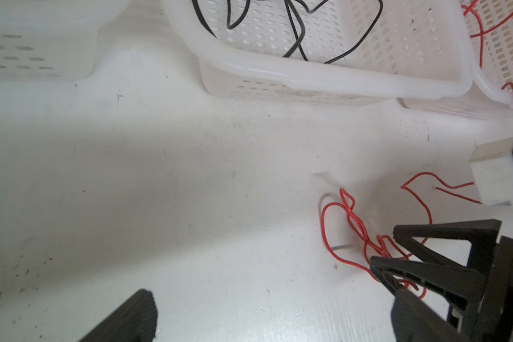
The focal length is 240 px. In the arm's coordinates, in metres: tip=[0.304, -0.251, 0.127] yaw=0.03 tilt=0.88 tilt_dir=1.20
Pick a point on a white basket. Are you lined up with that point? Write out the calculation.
White basket: at (22, 35)
Spot straight below the gripper: (210, 280)
Gap right in the picture ~ -0.099 m
Gap up in the picture ~ 0.092 m
Picture right, in the arm's axes = (cos(yaw), sin(yaw)) = (cos(0.03), sin(0.03)) = (1.000, 0.030)
Picture up, in the arm's axes = (-sin(yaw), cos(yaw)) = (-0.030, 1.000)
Move = gap right * picture right + gap up * picture up = -0.099 * (1.000, 0.030) + 0.092 * (-0.030, 1.000) = (-0.102, 0.089) m
Target = tip + move = (0.304, -0.251) + (-0.102, 0.089) = (0.202, -0.162) m
Length of the move = sqrt((-0.102)**2 + 0.089**2) = 0.135 m
Lined up (within 0.02 m)? 0.135 >= 0.02, so no
